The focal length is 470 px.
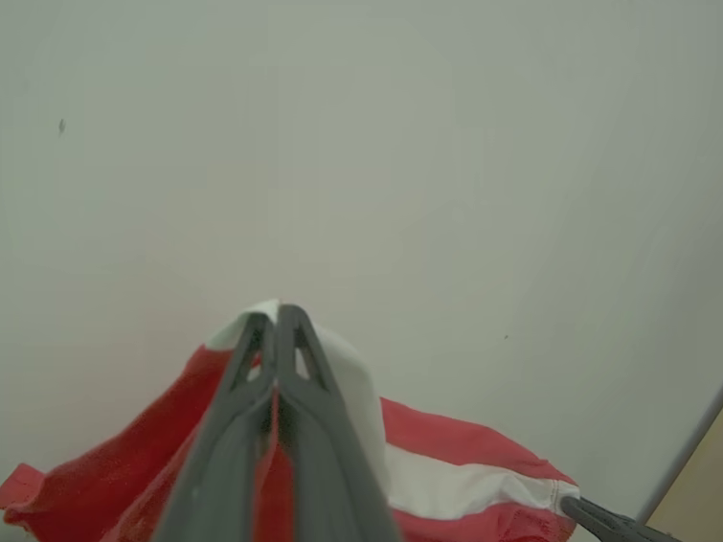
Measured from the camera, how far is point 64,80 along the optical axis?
0.297m

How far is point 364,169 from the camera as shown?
443 millimetres

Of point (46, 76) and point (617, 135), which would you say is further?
point (617, 135)

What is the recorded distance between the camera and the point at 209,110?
35.8 centimetres

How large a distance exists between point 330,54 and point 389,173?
0.117 m

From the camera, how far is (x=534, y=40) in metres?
0.506

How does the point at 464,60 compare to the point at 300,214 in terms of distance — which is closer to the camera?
the point at 300,214

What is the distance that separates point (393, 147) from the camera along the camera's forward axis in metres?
0.454

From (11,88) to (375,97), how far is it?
0.948 feet

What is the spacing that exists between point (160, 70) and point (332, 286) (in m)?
0.237

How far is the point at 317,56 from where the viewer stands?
1.297 feet

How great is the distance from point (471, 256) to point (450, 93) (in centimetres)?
16.9

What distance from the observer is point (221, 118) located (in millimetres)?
364

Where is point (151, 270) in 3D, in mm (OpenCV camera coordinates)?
(-170, -2, 357)

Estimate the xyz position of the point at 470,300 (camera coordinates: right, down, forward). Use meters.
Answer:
(0.120, 0.034, 0.559)

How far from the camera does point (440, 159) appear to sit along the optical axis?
48.4 cm

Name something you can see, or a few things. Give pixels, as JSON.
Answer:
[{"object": "garment", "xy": [469, 480]}]

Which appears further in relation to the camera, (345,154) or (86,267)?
(345,154)
